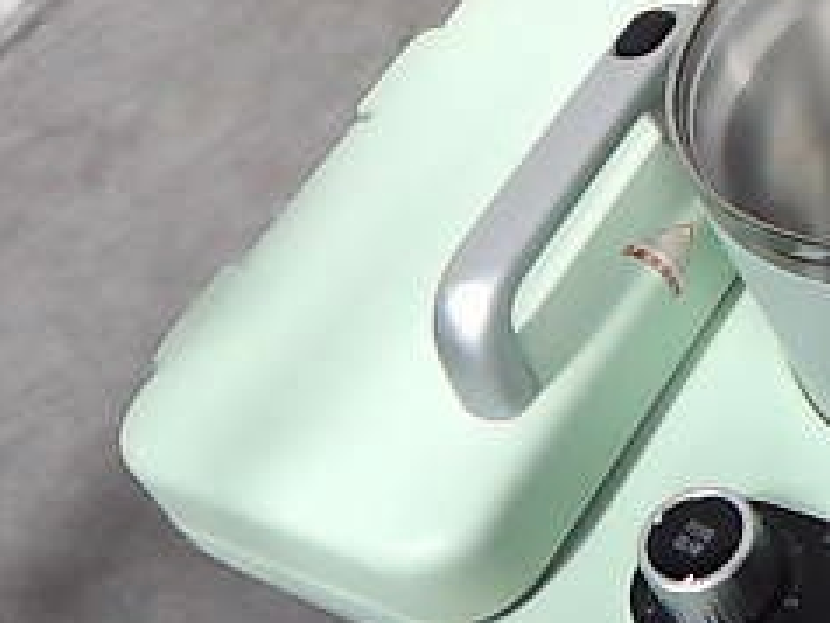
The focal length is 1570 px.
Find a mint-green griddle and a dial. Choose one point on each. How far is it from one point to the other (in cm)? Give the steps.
Mint-green griddle: pixel (306, 439), depth ≈ 46.6 cm
Dial: pixel (709, 554), depth ≈ 39.8 cm
Gap across the image ≈ 11.6 cm
Depth gap = 46.6 − 39.8 = 6.8 cm
Total distance = √(gap across the image² + depth gap²) = √(11.6² + 6.8²) = 13.4 cm
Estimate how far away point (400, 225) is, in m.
0.511
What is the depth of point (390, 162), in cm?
53.9
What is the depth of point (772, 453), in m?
0.436
